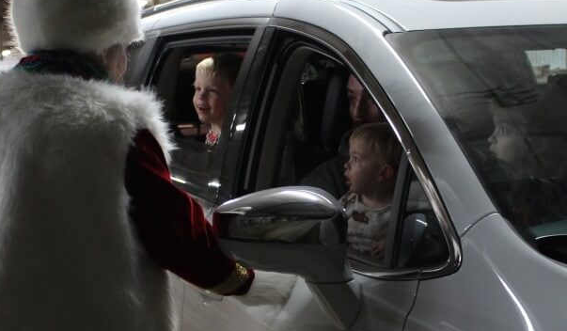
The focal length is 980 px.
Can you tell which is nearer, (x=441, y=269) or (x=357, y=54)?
(x=441, y=269)

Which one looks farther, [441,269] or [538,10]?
[538,10]

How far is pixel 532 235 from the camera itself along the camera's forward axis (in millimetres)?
1571

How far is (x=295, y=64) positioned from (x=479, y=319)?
3.59 ft

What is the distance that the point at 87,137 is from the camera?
187cm

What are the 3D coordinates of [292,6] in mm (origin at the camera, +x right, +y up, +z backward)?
(23, 389, -2401)

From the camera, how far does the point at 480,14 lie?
84.2 inches

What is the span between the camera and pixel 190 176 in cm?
281

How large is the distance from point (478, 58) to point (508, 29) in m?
0.17

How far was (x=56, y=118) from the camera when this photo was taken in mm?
1869

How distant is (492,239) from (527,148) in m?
0.30

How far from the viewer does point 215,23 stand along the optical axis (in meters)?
2.88

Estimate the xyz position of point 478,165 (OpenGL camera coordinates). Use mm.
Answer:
(337, -1, -1693)

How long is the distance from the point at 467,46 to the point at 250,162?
2.21 feet

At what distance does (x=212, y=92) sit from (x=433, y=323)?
1719 millimetres

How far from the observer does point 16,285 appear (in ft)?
6.03

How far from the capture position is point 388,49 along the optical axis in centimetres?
196

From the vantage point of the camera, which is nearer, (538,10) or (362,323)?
(362,323)

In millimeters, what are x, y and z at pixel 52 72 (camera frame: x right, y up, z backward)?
(-466, 186, -1990)

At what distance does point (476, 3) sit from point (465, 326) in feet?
3.21

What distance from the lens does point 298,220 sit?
5.54 ft
